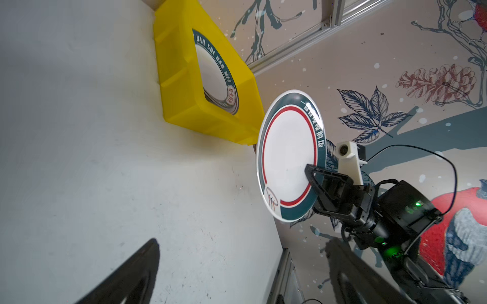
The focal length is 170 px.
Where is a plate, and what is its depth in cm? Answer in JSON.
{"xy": [291, 144], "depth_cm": 27.1}
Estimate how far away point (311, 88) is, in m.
0.657
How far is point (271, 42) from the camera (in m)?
0.645
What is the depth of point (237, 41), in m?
0.589
